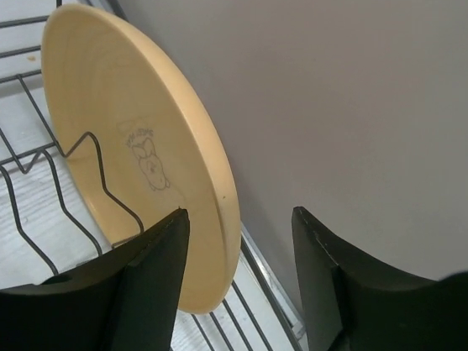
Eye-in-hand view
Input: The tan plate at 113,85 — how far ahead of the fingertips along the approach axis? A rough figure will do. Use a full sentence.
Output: The remaining forward travel before the fingers are even with the tan plate at 113,85 is 4 inches.
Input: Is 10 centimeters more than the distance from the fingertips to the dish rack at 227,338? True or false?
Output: false
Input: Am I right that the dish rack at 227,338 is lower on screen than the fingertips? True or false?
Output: True.
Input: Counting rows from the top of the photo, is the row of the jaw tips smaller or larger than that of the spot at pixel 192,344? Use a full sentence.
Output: The row number is smaller for the jaw tips.
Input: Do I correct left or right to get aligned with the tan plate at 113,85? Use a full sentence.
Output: To line up with the tan plate at 113,85, the gripper must shift left.
